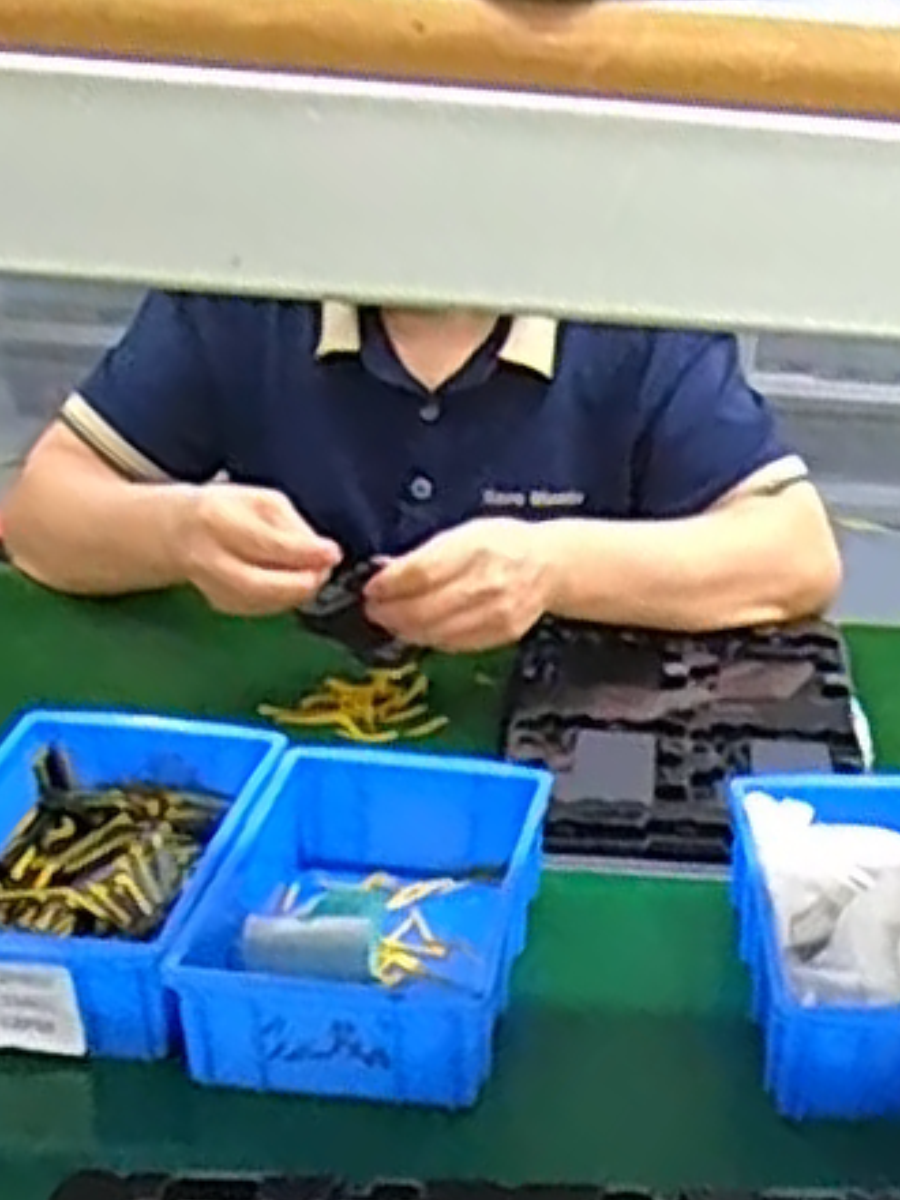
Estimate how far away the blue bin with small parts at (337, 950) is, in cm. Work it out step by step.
Opposite edges: (178, 936), (527, 936)
True size ≈ 16.2 cm
Apparent size = 527 − 178 = 349 px
Focal length ≈ 1650 px
Depth = focal length × true size ÷ apparent size = 1650 × 16.2 ÷ 349 = 76.6 cm
